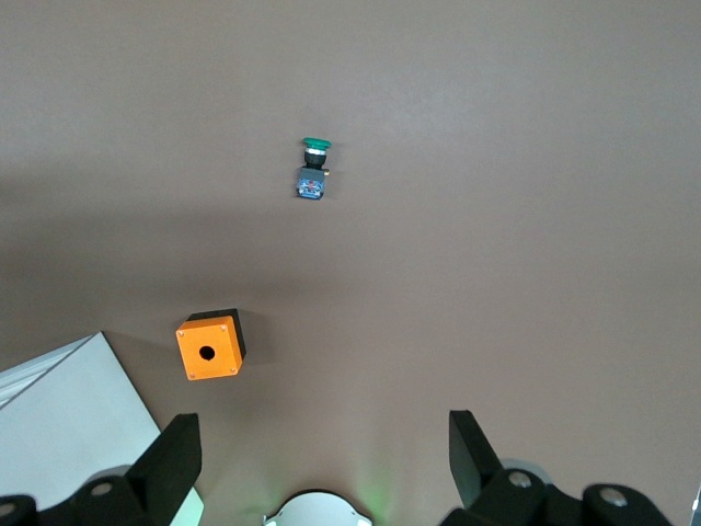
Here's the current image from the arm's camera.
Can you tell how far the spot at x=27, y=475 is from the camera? 43.9 centimeters
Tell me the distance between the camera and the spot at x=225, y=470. 71.8 centimeters
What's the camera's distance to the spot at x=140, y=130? 57.1 centimeters
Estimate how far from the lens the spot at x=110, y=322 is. 64.1 centimeters
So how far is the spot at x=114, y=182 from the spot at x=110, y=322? 21.4 centimeters
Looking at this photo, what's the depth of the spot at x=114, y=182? 58.7 centimeters
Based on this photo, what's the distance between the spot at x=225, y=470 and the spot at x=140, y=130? 55.7 centimeters
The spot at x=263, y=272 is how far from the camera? 62.6 centimeters
